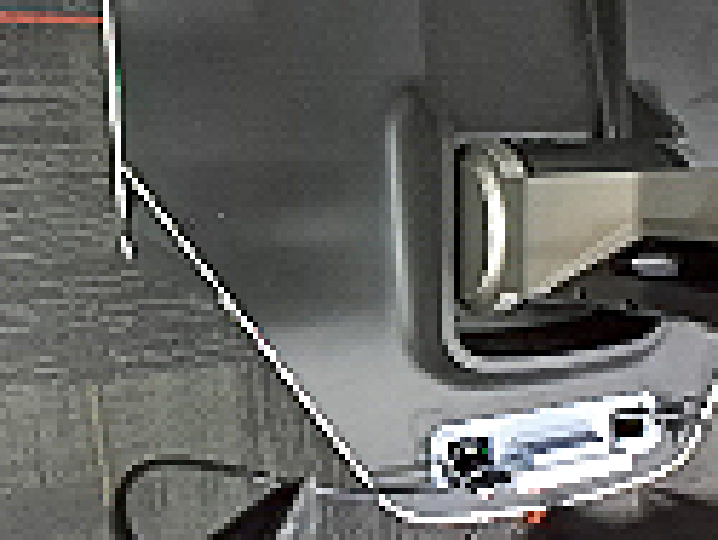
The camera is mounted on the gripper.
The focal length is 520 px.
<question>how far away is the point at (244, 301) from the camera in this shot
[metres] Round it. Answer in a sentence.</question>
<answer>It's about 0.38 m away.</answer>
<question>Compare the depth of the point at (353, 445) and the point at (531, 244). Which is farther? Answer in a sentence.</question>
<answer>The point at (353, 445) is more distant.</answer>
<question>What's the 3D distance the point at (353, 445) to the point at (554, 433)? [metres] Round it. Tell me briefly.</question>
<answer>Looks like 0.18 m.</answer>
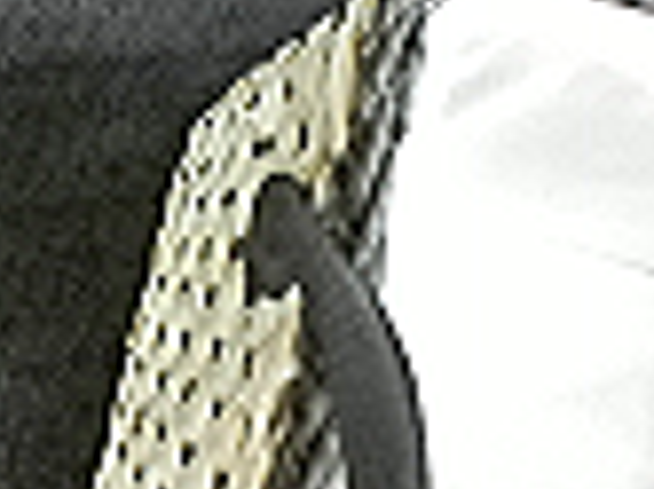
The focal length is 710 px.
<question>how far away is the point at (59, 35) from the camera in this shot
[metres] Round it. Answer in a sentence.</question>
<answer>It's about 0.29 m away.</answer>
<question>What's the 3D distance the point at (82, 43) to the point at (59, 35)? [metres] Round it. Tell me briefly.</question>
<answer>Looks like 0.01 m.</answer>
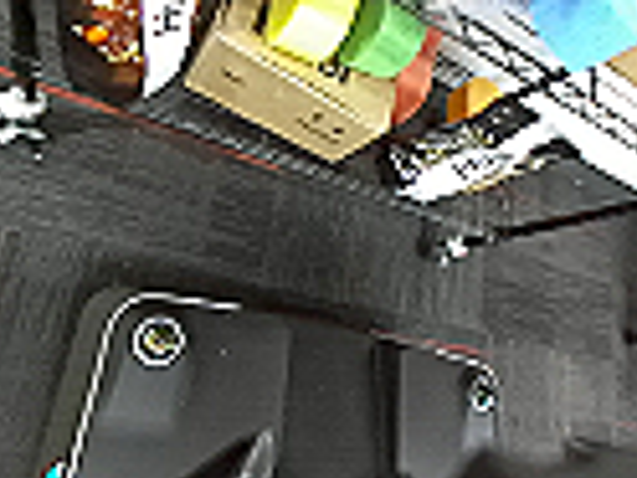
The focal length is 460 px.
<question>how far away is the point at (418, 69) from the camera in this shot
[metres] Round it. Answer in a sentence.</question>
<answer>It's about 0.78 m away.</answer>
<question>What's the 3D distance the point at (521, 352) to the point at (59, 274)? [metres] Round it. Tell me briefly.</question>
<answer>Looks like 1.13 m.</answer>
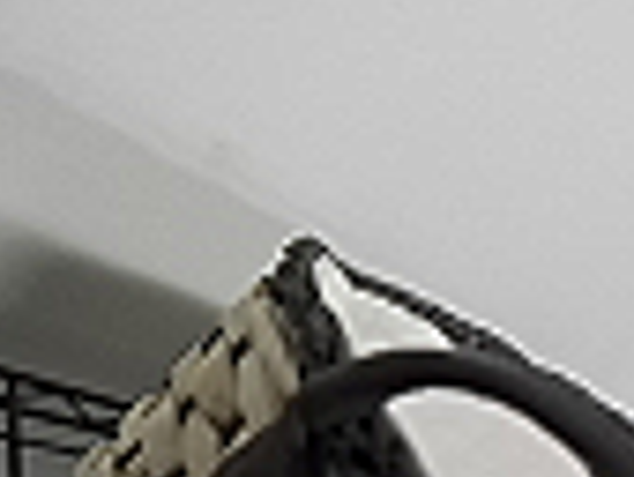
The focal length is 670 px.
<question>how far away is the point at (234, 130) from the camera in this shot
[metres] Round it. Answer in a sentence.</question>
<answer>It's about 0.35 m away.</answer>
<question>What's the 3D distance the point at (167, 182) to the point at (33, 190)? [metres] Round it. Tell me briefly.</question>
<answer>Looks like 0.07 m.</answer>
